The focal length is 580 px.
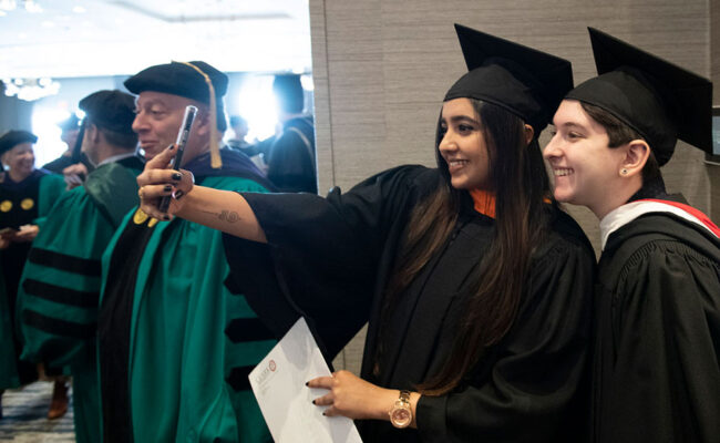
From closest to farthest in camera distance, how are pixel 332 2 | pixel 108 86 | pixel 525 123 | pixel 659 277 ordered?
1. pixel 659 277
2. pixel 525 123
3. pixel 332 2
4. pixel 108 86

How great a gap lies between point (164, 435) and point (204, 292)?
0.45 meters

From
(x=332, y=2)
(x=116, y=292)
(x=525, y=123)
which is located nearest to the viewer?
(x=525, y=123)

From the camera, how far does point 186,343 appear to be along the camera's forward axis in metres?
1.68

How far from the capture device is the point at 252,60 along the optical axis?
50.0ft

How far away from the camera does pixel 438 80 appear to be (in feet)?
7.65

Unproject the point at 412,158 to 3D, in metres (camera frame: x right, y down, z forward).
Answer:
(0.21, -0.26, 2.36)

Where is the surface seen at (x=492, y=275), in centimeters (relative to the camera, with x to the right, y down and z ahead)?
(31, 12, 134)

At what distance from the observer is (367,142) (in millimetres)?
2352

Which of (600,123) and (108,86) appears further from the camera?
(108,86)

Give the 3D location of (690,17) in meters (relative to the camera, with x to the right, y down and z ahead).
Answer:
(1.28, -0.79, 2.25)

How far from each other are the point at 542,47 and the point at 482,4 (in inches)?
11.4

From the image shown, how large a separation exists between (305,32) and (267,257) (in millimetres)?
12300

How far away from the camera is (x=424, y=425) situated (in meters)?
1.29

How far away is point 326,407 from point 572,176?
796 millimetres

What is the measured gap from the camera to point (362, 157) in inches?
92.7

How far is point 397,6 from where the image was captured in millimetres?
2311

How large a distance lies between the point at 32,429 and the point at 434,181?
3.74 metres

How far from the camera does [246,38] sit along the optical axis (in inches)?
506

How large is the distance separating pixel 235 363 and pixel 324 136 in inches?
40.0

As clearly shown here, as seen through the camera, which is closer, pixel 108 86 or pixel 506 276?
pixel 506 276

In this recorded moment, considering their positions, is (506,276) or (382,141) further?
(382,141)

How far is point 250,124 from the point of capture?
1656 cm
